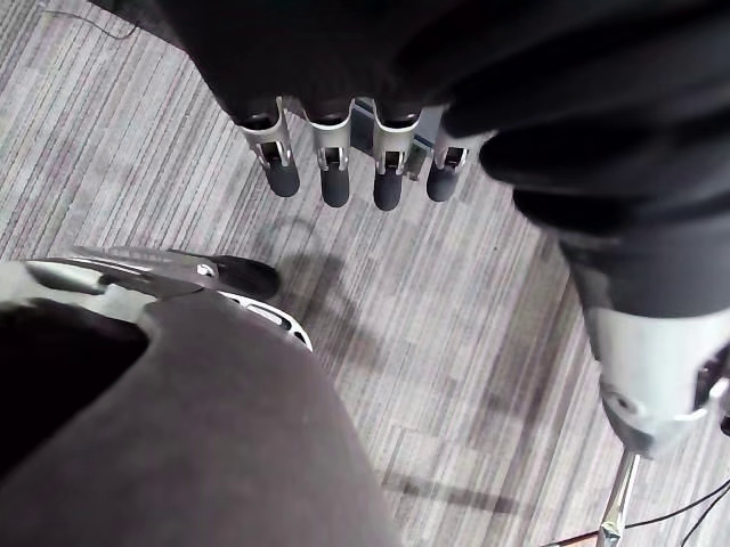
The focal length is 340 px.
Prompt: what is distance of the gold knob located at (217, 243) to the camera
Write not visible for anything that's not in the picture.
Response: not visible

Prompt: Please identify which of the spot at pixel (132, 114) and the spot at pixel (602, 285) is nearest the camera.
Response: The spot at pixel (602, 285).

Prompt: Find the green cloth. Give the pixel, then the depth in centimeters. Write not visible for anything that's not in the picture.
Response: not visible

Prompt: Would the floor located at (115, 149) be more than 70 centimetres from the camera in this shot? (Y/N)
Write not visible for anything that's not in the picture.
Response: N.

Prompt: Need depth of the spot at pixel (589, 18) from the camera.
Response: 5 centimetres.

